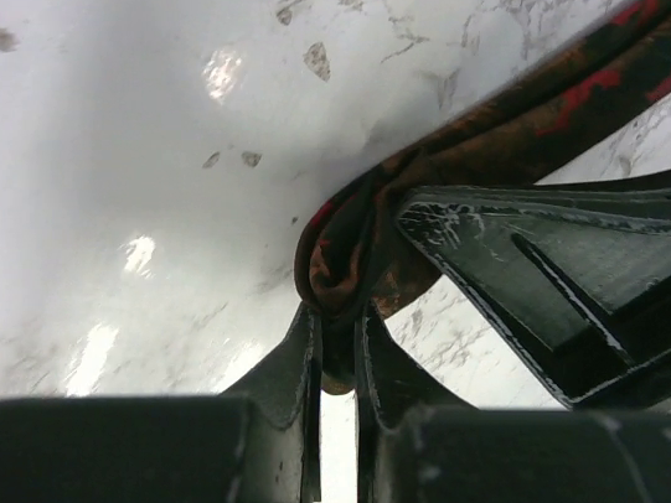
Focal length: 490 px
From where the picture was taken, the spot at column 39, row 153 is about 12 cm away.
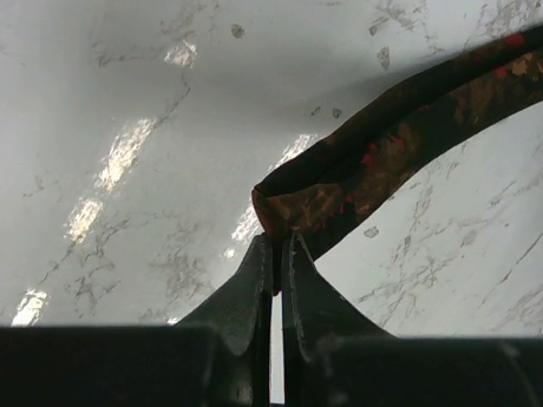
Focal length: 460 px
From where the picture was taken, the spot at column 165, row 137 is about 19 cm away.
